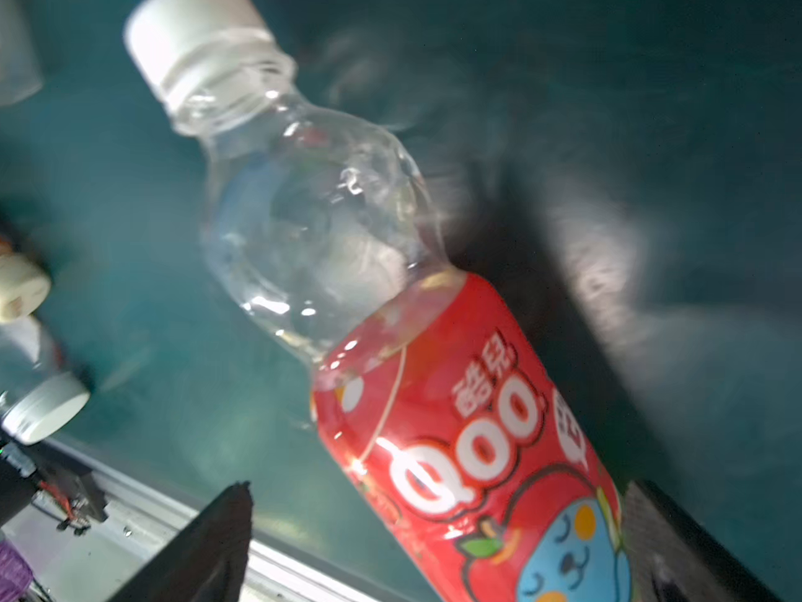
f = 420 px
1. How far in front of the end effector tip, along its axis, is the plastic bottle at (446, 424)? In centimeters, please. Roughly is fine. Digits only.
1
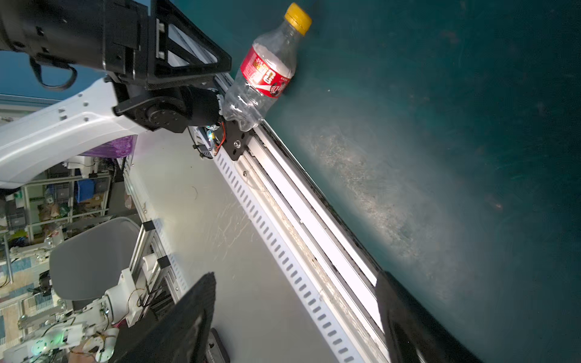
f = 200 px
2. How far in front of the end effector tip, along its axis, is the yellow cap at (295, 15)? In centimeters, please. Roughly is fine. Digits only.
22
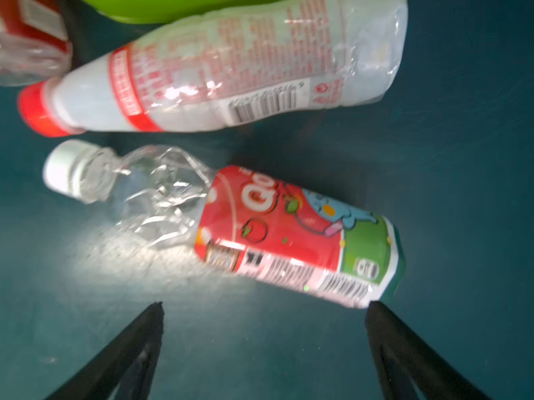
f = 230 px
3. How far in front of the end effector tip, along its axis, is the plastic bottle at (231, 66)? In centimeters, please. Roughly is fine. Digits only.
5
